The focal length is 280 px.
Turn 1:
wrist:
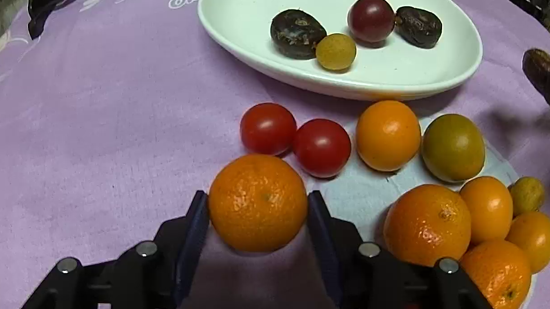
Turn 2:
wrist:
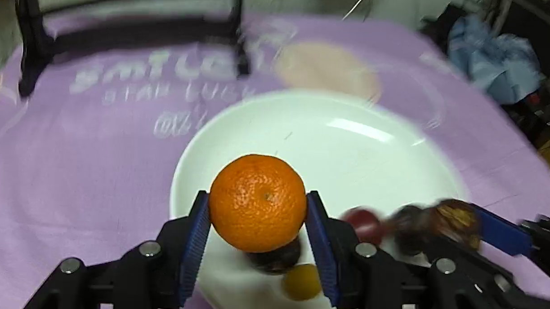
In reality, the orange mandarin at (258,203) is 4 centimetres wide.
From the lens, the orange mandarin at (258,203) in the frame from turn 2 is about 10 centimetres away.
